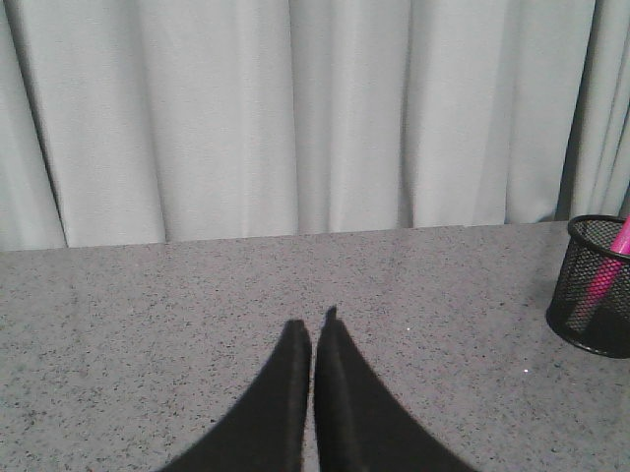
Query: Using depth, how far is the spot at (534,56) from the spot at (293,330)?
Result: About 23.8 inches
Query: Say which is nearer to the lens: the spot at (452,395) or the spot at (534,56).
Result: The spot at (452,395)
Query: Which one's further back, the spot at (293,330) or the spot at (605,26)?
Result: The spot at (605,26)
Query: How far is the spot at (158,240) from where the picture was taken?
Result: About 22.7 inches
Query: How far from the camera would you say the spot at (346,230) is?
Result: About 24.4 inches
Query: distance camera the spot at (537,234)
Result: About 24.7 inches
